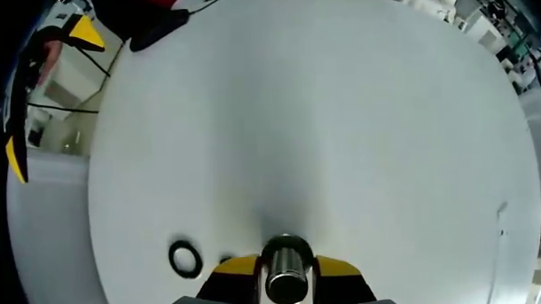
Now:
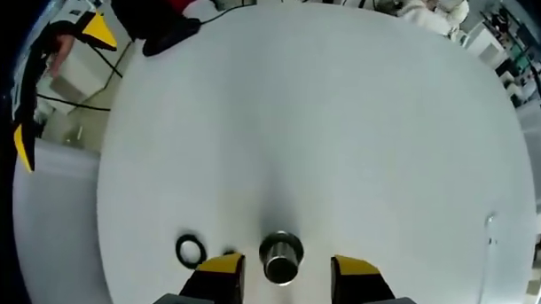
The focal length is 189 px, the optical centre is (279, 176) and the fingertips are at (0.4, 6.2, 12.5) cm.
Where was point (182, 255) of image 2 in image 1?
[175, 263]
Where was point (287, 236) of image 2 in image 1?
[293, 239]
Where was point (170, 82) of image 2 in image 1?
[158, 76]
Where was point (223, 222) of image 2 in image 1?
[219, 226]
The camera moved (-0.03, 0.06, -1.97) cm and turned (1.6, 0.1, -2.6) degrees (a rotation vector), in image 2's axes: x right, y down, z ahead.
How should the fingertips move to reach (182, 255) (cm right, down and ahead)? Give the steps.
Match in image 1: (175, 263)
Lens distortion: too large to triangulate
Estimated depth ≈ 15.4 cm
Right of the camera ≈ -9.5 cm
Down from the camera ≈ 7.6 cm
From the fingertips = (right, down, depth) - fingertips = (-9.5, 7.6, 15.4) - (0.4, 6.2, 12.5) = (-9.9, 1.4, 2.9) cm
Would the fingertips close on that exact spot? no
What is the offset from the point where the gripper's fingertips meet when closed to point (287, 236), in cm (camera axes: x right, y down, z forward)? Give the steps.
Match in image 1: (293, 239)
Lens distortion: small
With the camera's turn undone = (293, 239) rotated by (-1.6, -0.1, 2.6) degrees = (290, 245)
Parallax in y = 245 - 236 = 9 px, too small to triangulate
Estimated depth ≈ 15.2 cm
Right of the camera ≈ 0.7 cm
Down from the camera ≈ 5.0 cm
From the fingertips = (right, down, depth) - fingertips = (0.7, 5.0, 15.2) - (0.4, 6.2, 12.5) = (0.3, -1.2, 2.7) cm
Would the fingertips close on that exact spot? no
